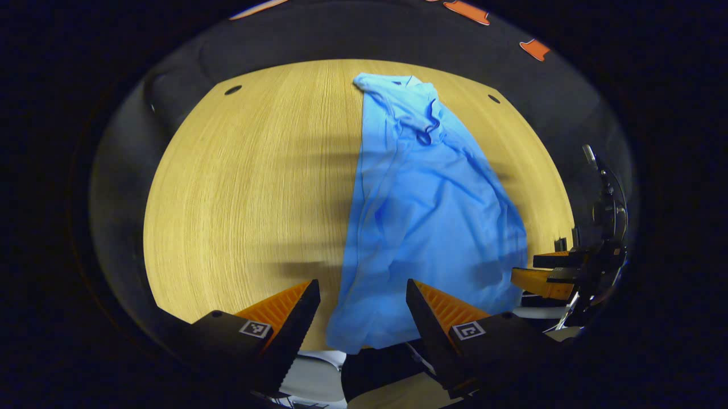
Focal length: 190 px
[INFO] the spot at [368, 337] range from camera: 16.8 centimeters
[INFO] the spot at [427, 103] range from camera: 31.2 centimeters
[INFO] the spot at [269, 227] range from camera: 21.4 centimeters
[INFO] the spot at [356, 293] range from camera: 18.4 centimeters
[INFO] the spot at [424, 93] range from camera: 33.3 centimeters
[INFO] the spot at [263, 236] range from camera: 20.8 centimeters
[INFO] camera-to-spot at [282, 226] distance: 21.6 centimeters
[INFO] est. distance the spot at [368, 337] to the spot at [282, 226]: 19.1 centimeters
